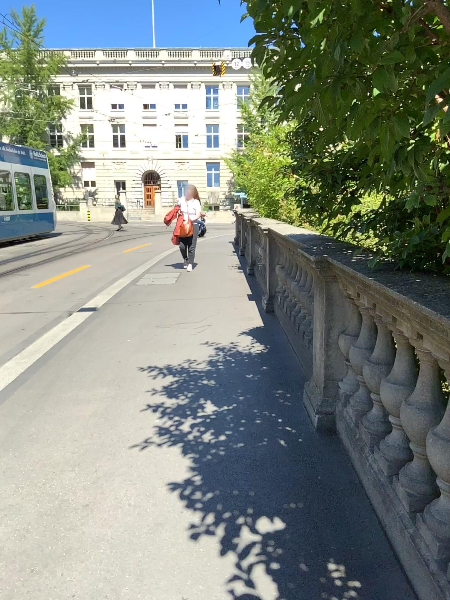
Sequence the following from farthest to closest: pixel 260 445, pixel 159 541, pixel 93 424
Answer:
1. pixel 93 424
2. pixel 260 445
3. pixel 159 541

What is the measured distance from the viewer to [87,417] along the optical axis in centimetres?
337

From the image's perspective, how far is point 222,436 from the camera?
117 inches

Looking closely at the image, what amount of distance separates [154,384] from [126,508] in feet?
5.34

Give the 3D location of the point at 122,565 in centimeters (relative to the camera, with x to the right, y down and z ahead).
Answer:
(-40, 103, 195)

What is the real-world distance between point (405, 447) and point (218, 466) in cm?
99

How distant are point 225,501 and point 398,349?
1.05 metres

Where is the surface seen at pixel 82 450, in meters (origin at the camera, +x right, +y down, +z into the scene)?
(-0.83, 0.88, 2.91)

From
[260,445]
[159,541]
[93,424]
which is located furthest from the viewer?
[93,424]

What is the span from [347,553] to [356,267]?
1.20 metres

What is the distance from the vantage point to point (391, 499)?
2035 millimetres

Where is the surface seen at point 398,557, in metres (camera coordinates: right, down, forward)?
(0.65, 0.98, 1.90)

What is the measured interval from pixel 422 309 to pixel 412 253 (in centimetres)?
70

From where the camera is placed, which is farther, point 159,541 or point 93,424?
point 93,424

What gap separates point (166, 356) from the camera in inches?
180

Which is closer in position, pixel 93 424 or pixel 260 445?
pixel 260 445

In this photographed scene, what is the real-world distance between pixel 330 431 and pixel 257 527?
0.96m

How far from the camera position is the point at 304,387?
132 inches

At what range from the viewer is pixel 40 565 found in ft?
6.49

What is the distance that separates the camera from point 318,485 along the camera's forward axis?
7.96 feet

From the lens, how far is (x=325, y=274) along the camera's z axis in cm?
299

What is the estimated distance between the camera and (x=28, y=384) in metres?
3.98

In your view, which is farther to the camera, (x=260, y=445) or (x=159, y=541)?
(x=260, y=445)
